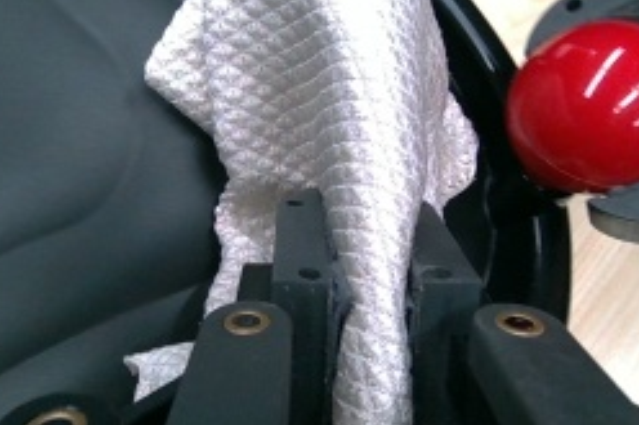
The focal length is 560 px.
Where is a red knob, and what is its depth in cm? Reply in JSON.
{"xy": [604, 99], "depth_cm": 8.8}
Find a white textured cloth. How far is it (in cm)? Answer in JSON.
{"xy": [300, 57], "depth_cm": 9.2}
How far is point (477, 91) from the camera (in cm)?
11.9
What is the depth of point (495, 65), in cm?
12.1
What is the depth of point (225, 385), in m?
0.06
